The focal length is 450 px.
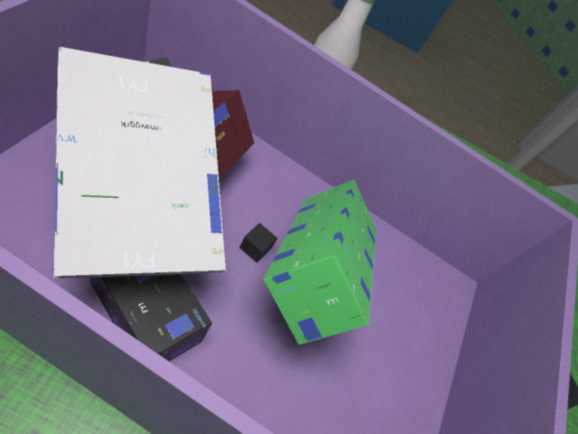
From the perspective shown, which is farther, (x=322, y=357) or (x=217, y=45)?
(x=217, y=45)

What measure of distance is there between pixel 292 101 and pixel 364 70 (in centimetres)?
208.7

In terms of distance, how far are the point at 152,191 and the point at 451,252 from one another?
428 mm

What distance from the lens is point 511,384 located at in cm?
43.9

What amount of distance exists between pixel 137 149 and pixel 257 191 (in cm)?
23.0

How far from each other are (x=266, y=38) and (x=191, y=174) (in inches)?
9.09

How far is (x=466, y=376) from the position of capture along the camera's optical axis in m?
0.523

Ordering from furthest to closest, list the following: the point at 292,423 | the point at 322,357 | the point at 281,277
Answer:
the point at 322,357 → the point at 292,423 → the point at 281,277

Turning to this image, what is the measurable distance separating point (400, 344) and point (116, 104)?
0.411 metres

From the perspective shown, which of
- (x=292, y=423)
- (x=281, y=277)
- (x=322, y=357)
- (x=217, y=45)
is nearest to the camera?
(x=281, y=277)

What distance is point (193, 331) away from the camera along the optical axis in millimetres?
416

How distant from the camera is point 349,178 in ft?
2.072

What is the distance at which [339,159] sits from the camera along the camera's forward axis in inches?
24.32

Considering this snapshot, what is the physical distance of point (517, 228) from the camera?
0.558m

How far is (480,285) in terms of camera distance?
636mm

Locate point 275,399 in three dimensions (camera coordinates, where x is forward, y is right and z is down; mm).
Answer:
(465, -13, 186)

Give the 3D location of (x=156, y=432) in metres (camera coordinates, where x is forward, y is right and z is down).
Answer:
(0.400, -0.116, 0.189)

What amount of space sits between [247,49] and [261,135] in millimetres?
126

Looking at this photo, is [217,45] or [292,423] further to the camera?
[217,45]

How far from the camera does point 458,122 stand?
8.380ft

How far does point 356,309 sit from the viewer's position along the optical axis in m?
0.380

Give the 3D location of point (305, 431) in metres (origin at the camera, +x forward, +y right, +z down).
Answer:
(0.457, 0.017, 0.216)
